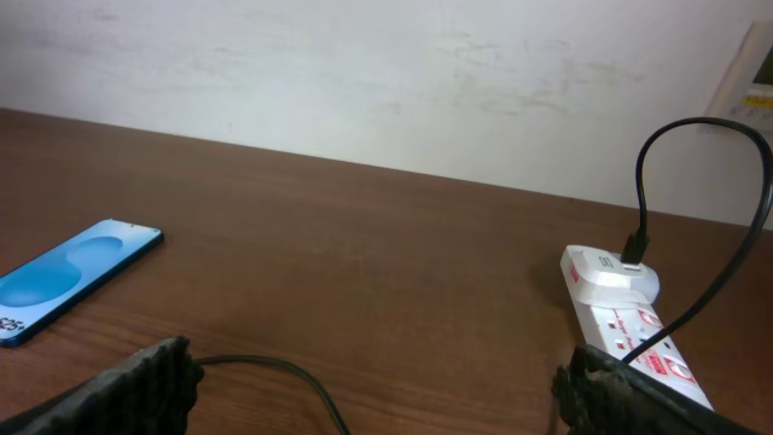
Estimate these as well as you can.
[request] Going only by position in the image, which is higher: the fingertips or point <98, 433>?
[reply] In the image, the fingertips appear higher than point <98, 433>.
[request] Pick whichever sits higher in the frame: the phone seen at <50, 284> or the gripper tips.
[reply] In the frame, the phone seen at <50, 284> appears higher than the gripper tips.
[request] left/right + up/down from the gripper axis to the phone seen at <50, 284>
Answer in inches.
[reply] Shift 11.0 in to the left and 4.5 in down.
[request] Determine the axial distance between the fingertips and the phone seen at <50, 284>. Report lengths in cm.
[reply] Looks like 19.8 cm.
